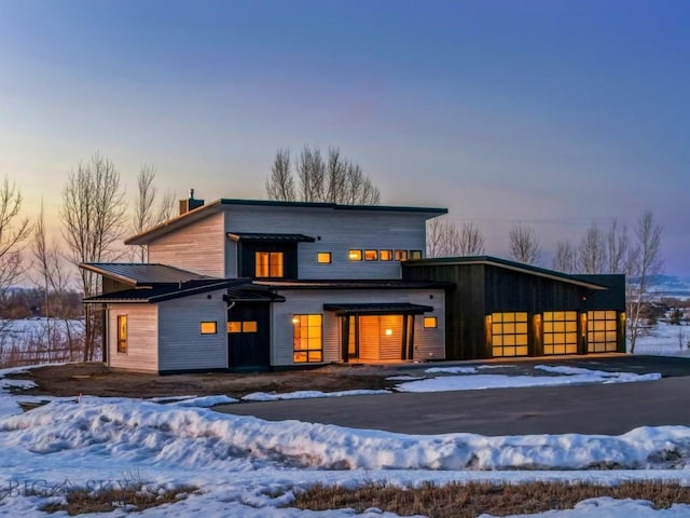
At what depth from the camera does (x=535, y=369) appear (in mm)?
26094

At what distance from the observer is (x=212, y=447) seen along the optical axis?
41.6ft

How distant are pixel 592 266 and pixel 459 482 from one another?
51083 mm

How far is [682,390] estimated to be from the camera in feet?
63.3

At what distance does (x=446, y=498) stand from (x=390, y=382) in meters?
14.3

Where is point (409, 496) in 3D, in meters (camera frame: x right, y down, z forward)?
(0.66, 2.44, 8.49)

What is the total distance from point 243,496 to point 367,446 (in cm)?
333

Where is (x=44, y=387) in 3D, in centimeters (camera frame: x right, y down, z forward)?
(-848, 364, 2334)

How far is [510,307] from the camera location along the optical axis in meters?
31.5

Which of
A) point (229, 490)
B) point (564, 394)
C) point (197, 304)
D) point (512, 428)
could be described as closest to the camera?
point (229, 490)

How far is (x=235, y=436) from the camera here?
12.9 meters

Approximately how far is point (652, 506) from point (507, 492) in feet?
4.83

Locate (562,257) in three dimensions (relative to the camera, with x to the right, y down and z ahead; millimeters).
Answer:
(16192, -121, 61625)

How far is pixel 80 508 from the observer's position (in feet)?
28.1

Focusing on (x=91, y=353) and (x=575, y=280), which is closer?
(x=575, y=280)

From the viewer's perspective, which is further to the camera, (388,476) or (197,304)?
(197,304)

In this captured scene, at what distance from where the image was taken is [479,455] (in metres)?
11.0

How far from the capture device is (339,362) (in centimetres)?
2991

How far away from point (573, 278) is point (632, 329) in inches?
753

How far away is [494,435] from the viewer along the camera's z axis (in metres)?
12.8

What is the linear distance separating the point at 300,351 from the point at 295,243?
472 centimetres

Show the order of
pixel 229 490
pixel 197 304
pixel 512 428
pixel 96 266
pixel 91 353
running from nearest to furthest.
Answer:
1. pixel 229 490
2. pixel 512 428
3. pixel 197 304
4. pixel 96 266
5. pixel 91 353

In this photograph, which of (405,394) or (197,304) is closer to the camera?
(405,394)
